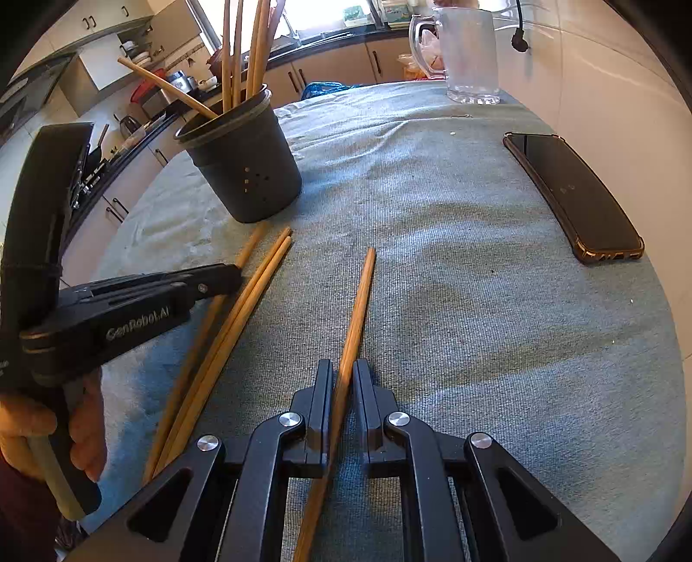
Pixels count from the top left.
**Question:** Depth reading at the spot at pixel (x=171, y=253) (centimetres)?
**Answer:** 23.6 cm

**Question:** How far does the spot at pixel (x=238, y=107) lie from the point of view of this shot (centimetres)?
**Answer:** 13.1 cm

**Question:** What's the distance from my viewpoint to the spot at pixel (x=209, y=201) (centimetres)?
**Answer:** 26.6 cm

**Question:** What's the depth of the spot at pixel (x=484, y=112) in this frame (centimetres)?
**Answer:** 23.2 cm

